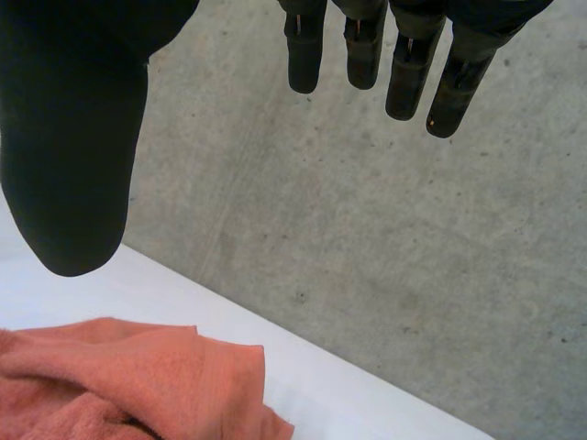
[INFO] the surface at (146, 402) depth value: 276mm
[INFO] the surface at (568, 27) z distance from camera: 571mm
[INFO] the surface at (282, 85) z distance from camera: 689mm
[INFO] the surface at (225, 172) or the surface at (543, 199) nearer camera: The surface at (543, 199)
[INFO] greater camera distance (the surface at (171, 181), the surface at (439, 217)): The surface at (171, 181)
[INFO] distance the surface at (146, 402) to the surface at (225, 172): 510mm
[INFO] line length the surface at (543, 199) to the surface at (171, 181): 692mm
